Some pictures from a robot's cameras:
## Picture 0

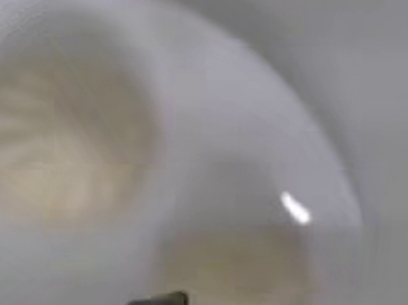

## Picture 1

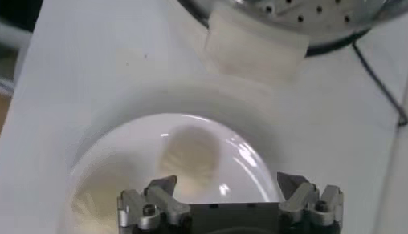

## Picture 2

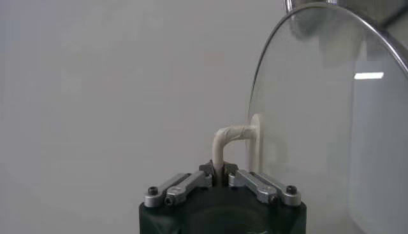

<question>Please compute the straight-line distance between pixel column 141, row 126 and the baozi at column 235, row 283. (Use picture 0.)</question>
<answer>93 millimetres.</answer>
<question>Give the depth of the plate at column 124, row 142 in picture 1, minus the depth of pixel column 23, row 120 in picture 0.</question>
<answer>91 millimetres.</answer>
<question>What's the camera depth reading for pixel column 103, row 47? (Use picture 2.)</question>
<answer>557 millimetres.</answer>
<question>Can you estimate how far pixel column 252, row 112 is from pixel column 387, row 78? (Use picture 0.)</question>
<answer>110 millimetres.</answer>
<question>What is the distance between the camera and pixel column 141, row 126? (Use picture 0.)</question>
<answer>321 millimetres.</answer>
